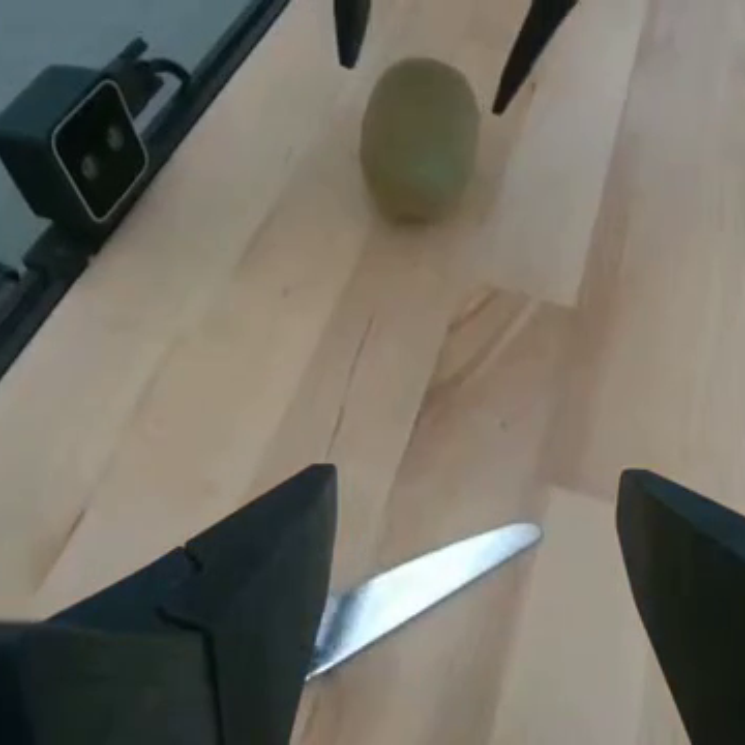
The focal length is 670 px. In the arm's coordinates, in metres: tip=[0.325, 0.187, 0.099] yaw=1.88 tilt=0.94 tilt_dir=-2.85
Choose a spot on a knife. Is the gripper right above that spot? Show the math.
Knife: at (365, 611)
Going straight down, the gripper lands at: (451, 639)
Offset right in the picture ≈ -0.026 m
Offset up in the picture ≈ 0.007 m
Picture right, in the arm's axes = (cos(yaw), sin(yaw)) = (cos(1.88), sin(1.88)) = (-0.304, 0.953)
Picture up, in the arm's axes = (-sin(yaw), cos(yaw)) = (-0.953, -0.304)
Move = offset right × picture right + offset up × picture up = -0.026 × (-0.304, 0.953) + 0.007 × (-0.953, -0.304) = (0.001, -0.027) m
New position = tip + move = (0.325, 0.187) + (0.001, -0.027) = (0.326, 0.160) m
Length of the move = √(0.001² + (-0.027)²) = 0.027 m
Lined up (within 0.02 m)? 0.027 ≥ 0.02, so no
